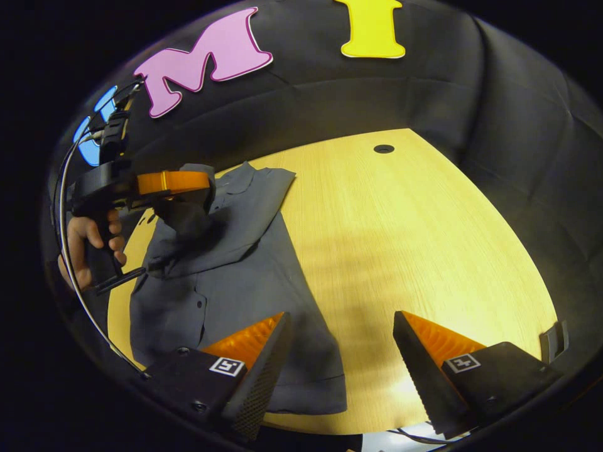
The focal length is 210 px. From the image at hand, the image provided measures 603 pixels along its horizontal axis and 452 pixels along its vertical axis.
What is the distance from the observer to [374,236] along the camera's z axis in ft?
0.949

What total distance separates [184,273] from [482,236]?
541 millimetres

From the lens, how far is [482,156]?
1.256 ft

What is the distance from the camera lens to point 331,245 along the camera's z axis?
30.4 cm

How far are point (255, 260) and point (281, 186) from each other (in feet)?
0.609

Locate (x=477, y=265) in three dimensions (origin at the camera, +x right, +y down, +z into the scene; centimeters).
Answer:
(23.6, 6.1, 19.3)

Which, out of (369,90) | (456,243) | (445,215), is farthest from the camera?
(369,90)

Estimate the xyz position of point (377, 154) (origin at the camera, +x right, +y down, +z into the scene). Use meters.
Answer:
(0.182, -0.205, 0.450)

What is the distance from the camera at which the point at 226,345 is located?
9.4 cm

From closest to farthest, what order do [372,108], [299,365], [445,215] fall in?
[299,365] < [445,215] < [372,108]

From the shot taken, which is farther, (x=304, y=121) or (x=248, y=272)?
(x=304, y=121)

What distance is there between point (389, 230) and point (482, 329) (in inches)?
8.51

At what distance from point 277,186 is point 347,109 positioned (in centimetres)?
32.8

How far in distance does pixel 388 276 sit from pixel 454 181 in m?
0.275

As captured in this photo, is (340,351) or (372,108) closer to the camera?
(340,351)

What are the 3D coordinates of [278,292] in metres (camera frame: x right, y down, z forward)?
(-0.035, 0.105, 0.269)

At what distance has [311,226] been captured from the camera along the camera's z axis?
13.60 inches

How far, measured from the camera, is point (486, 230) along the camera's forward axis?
218mm

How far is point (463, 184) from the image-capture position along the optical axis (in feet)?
0.977

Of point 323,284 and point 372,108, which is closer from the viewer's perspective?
point 323,284

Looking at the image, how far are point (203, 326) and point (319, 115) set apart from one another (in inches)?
24.02

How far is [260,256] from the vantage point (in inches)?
12.80

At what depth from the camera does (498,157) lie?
314 mm
